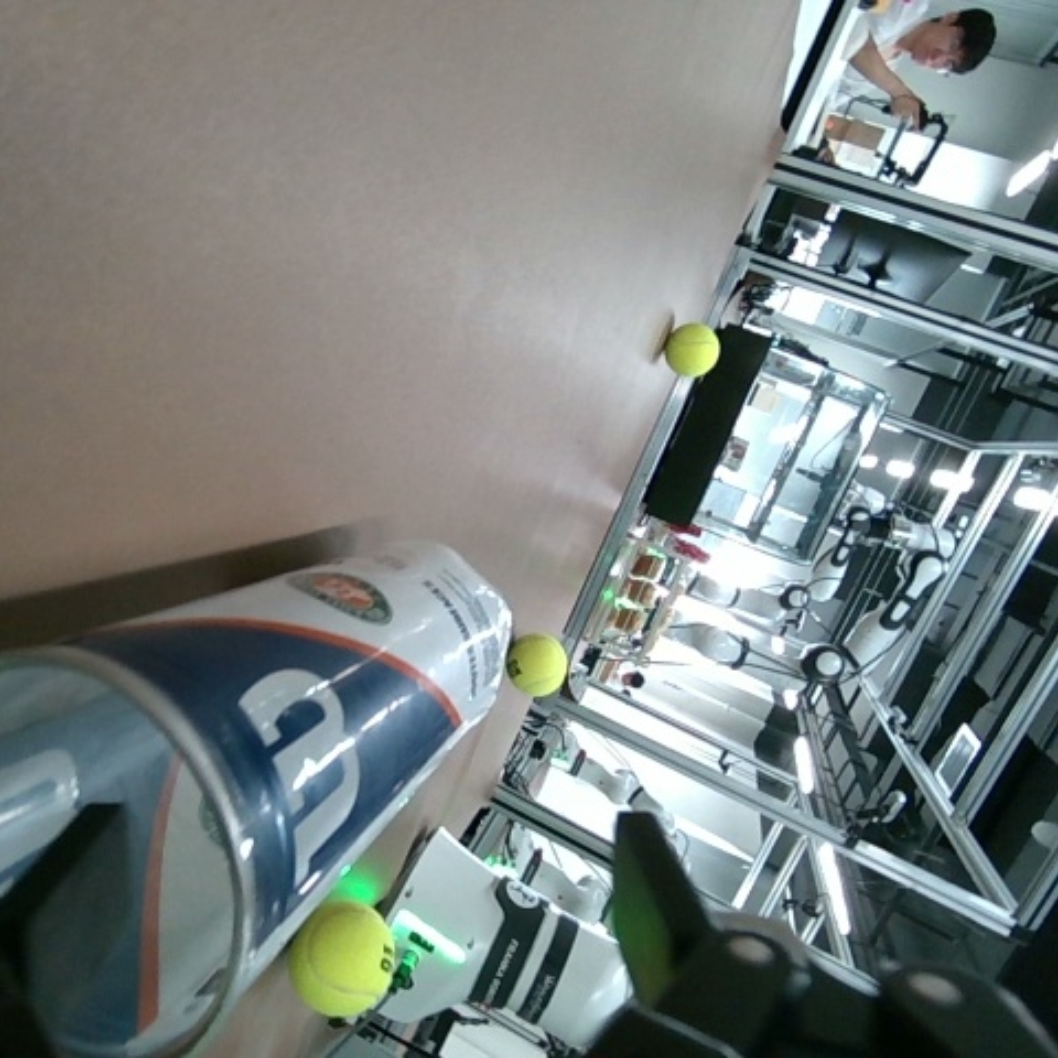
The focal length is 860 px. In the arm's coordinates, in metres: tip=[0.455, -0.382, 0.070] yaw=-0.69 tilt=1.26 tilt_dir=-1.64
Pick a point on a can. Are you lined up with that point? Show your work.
Can: pixel (309, 717)
Going straight down, the gripper lands at: (325, 835)
Offset right in the image: about 0.017 m
Offset up in the image: about 0.011 m
Image right, in the arm's axes = (cos(yaw), sin(yaw)) = (cos(-0.69), sin(-0.69)) = (0.771, -0.637)
Image up, in the arm's axes = (-sin(yaw), cos(yaw)) = (0.637, 0.771)
Move = offset right * image right + offset up * image up = 0.017 * (0.771, -0.637) + 0.011 * (0.637, 0.771) = (0.020, -0.002) m
Goal = tip + move = (0.455, -0.382) + (0.020, -0.002) = (0.475, -0.384) m
Length of the move = sqrt(0.020^2 + (-0.002)^2) = 0.02010 m
Lined up (within 0.02 m)? 0.02010 >= 0.02, so no
